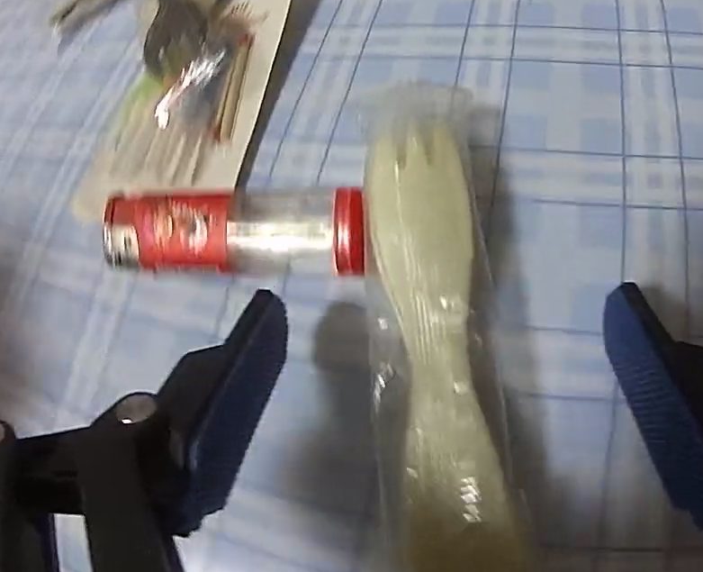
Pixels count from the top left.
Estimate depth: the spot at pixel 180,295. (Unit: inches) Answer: It's about 6.3 inches away.
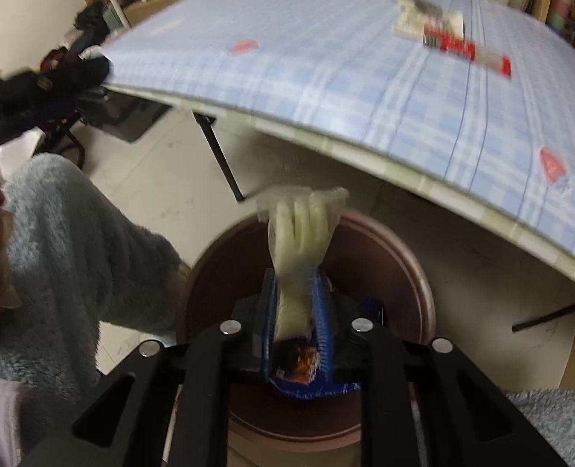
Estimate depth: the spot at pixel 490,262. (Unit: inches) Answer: It's about 20.6 inches away.
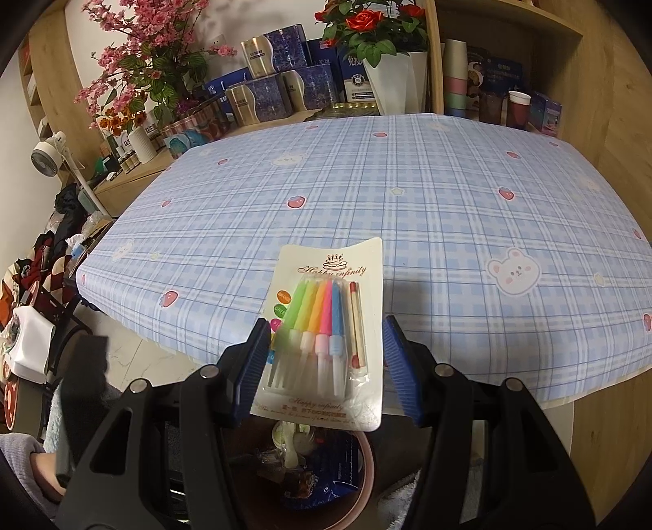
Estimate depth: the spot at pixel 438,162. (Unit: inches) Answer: It's about 13.6 inches away.
